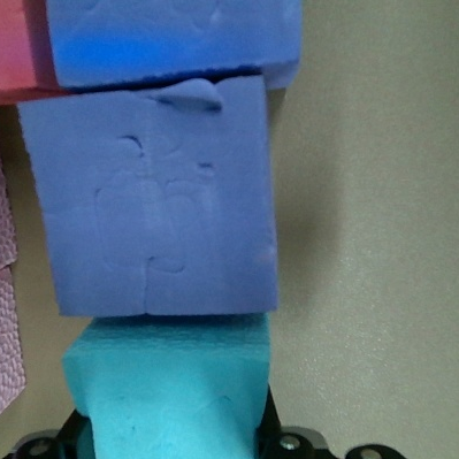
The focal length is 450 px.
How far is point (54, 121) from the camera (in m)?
0.110
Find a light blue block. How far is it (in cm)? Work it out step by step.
Location: (171, 405)
Opposite edges: (82, 415), (261, 415)
Apparent size = 261 - 82 = 179 px
Actual size: about 5.3 cm
Depth = focal length * actual size / apparent size = 450 * 5.3 / 179 = 13.3 cm
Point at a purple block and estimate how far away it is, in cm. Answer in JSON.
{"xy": [148, 198], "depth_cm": 11.2}
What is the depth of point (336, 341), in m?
0.182
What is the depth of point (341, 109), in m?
0.159
